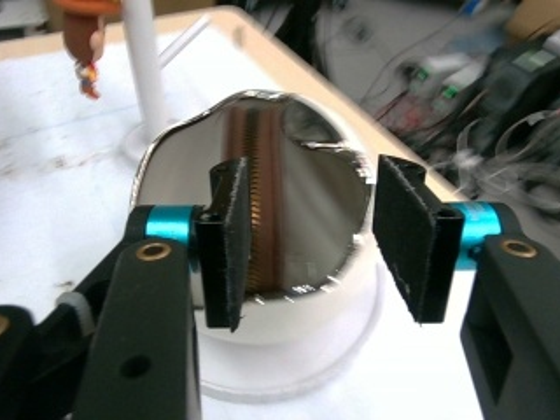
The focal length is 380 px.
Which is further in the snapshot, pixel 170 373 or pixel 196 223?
pixel 196 223

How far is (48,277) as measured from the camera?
0.798ft

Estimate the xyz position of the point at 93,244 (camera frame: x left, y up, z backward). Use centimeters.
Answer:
(12.8, -2.4, -26.2)

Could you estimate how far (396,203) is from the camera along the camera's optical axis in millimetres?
100

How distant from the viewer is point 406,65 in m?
1.862

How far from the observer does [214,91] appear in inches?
15.74

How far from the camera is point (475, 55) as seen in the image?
6.390 feet

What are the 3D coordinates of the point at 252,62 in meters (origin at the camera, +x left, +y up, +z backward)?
(0.032, 0.175, -0.450)

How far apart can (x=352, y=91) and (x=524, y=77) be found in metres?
0.680

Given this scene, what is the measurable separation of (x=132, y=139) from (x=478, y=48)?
2.257 m

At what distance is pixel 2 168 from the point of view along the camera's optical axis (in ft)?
0.988

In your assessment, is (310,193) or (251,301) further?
(310,193)

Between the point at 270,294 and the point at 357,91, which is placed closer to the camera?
the point at 270,294

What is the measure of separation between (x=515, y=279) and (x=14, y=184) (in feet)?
1.097

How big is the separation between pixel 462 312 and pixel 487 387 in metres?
0.203

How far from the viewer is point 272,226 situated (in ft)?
0.529

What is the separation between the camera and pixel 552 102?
1317 mm

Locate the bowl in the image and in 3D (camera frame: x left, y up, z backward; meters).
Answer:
[310, 263], at (-0.013, -0.022, -0.158)
